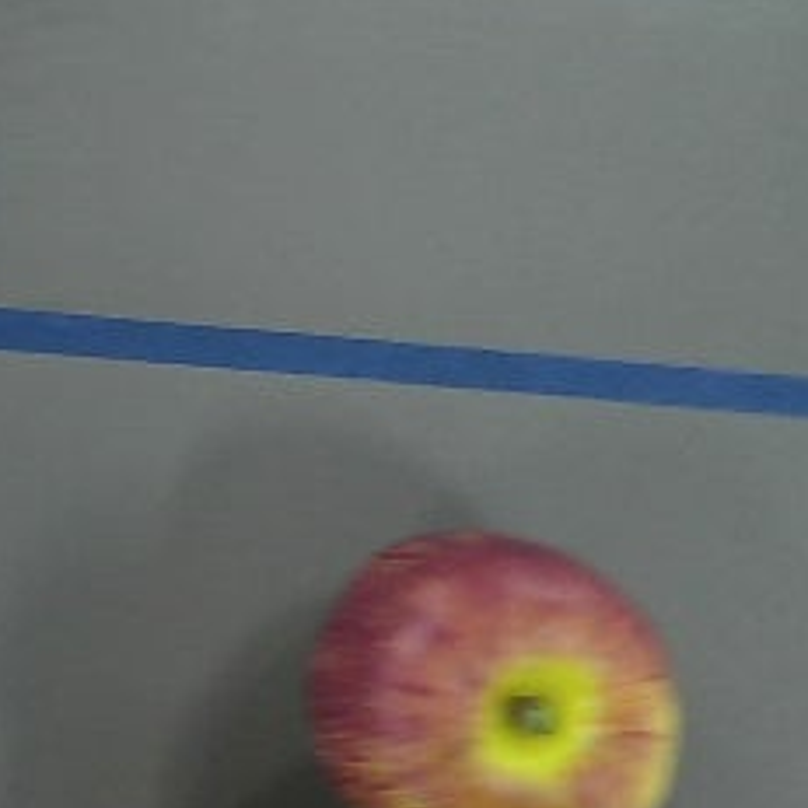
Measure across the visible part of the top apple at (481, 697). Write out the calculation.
Real size: about 6.6 cm
Opposite edges: (309, 697), (673, 697)
Apparent size = 673 - 309 = 364 px
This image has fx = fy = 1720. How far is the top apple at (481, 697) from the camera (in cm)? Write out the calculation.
Depth = focal length * real size / apparent size = 1720 * 6.6 / 364 = 31.2 cm
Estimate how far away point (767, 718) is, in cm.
35.9
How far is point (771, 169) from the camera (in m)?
0.367
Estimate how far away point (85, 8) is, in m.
0.362
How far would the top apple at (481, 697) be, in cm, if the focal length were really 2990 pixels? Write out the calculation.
Depth = focal length * real size / apparent size = 2990 * 6.6 / 364 = 54.2 cm
